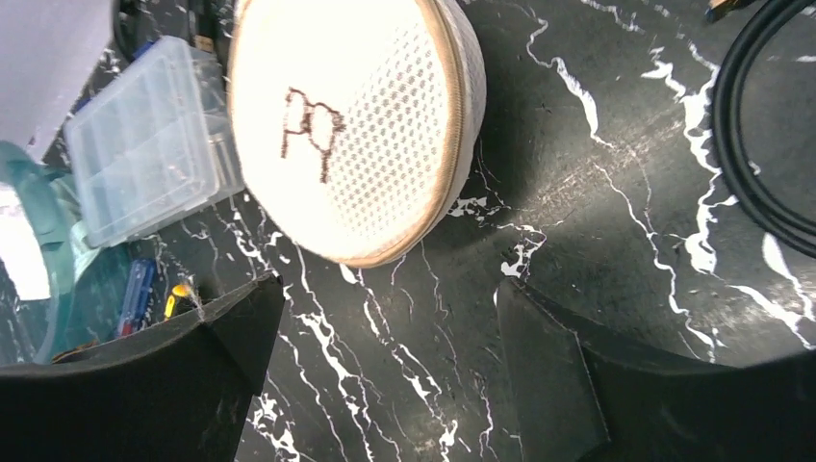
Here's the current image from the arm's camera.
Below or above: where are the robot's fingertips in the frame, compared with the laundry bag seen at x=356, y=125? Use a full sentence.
In the frame, the robot's fingertips are below the laundry bag seen at x=356, y=125.
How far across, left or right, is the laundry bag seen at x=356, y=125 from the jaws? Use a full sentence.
The lateral move that lines the hand up with the laundry bag seen at x=356, y=125 is 15 millimetres left.
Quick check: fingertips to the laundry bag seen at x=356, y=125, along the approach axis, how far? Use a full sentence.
Looking down the gripper's axis, the fingertips are behind the laundry bag seen at x=356, y=125 by 76 millimetres.
